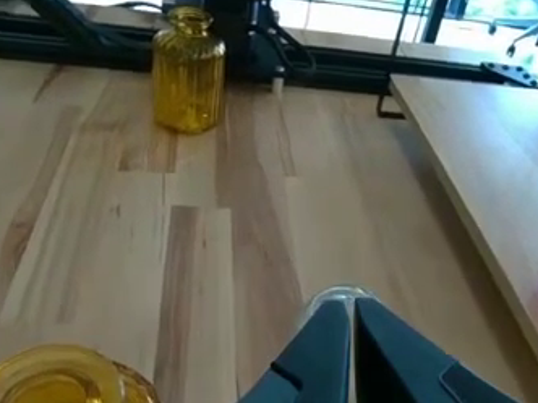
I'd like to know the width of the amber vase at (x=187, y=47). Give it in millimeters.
60 mm
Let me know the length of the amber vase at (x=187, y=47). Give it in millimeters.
104 mm
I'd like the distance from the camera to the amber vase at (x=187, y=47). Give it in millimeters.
429 mm
